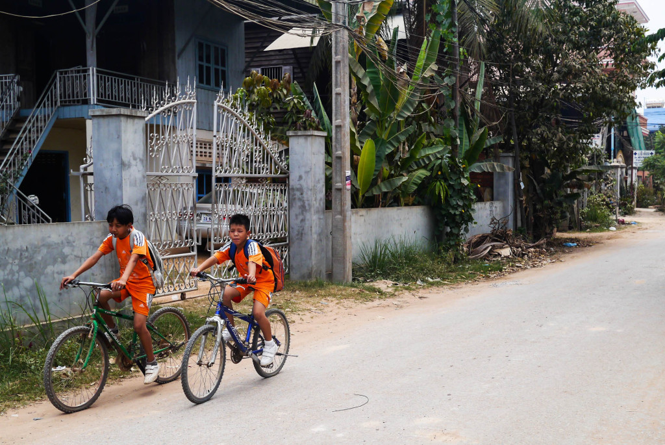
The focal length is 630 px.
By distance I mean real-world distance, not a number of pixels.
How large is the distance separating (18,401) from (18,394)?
0.15 m

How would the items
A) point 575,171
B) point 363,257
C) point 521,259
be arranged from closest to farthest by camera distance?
1. point 363,257
2. point 521,259
3. point 575,171

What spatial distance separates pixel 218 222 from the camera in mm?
9680

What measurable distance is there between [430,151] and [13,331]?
9961 millimetres

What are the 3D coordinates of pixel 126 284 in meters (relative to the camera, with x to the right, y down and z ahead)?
(-1.78, 0.54, 5.45)

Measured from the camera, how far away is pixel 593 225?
24.2 metres

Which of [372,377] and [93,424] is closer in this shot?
[93,424]

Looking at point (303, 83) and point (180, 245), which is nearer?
point (180, 245)

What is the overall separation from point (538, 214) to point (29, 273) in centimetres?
1559

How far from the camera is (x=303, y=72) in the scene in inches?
922

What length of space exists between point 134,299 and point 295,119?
8453 millimetres

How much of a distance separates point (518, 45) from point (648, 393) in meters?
14.3

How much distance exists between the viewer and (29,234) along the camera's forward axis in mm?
6574

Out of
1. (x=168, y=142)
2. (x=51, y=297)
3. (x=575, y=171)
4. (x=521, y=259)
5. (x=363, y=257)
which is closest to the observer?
(x=51, y=297)

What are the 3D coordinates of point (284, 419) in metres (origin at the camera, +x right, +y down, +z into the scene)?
(-0.36, 1.47, 4.70)

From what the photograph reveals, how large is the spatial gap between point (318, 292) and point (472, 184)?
609 cm

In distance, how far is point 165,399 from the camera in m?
5.36

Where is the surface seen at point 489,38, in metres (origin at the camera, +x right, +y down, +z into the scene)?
(4.46, -5.22, 17.86)

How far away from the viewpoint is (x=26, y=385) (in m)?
5.59

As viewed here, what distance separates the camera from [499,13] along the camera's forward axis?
55.0 ft

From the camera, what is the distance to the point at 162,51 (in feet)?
55.5

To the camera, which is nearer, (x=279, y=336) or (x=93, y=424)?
(x=93, y=424)

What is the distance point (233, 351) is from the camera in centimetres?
553
